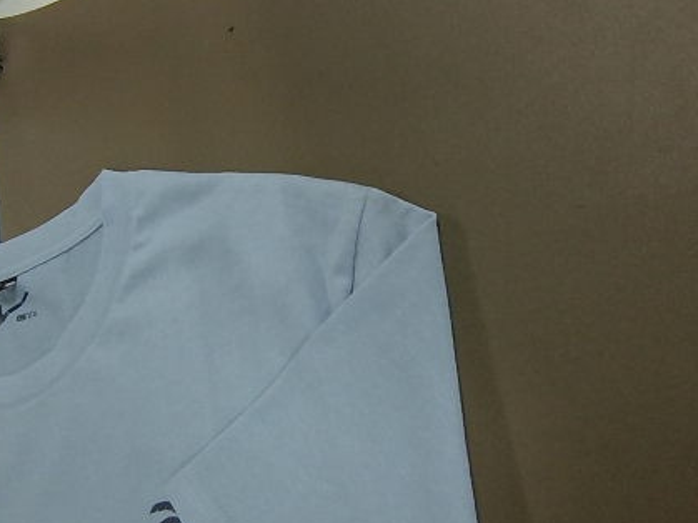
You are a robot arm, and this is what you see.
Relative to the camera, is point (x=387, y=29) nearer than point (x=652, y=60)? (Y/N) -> N
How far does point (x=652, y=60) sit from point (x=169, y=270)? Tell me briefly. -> roughly 24.8cm
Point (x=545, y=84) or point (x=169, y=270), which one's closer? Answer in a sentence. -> I'd say point (x=545, y=84).
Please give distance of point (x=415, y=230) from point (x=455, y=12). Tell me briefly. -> Just about 10.7cm.
